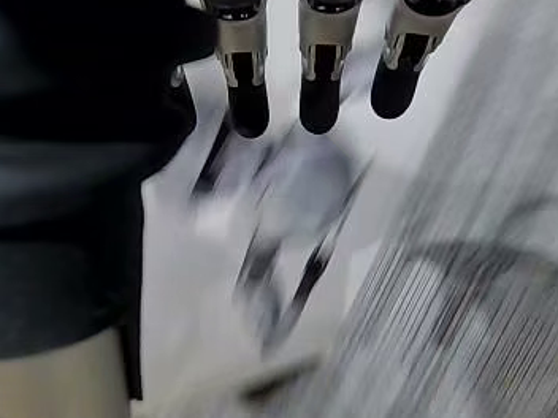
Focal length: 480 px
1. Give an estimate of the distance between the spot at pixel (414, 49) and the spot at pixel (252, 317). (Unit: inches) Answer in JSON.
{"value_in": 11.6}
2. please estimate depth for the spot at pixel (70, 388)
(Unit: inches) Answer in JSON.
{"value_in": 2.5}
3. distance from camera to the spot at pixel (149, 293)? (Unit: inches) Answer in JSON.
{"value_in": 10.8}
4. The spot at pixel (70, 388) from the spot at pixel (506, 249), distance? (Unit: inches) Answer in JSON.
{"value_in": 19.9}
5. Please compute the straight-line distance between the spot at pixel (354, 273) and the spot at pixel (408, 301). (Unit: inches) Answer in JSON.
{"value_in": 2.8}
